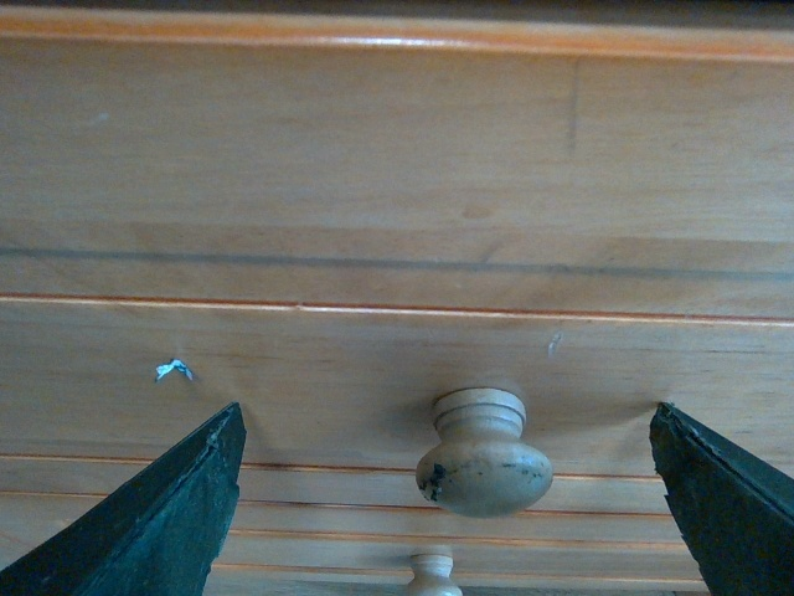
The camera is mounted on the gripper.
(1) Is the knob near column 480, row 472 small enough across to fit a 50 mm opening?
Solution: Yes
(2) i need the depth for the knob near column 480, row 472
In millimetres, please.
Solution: Approx. 84 mm
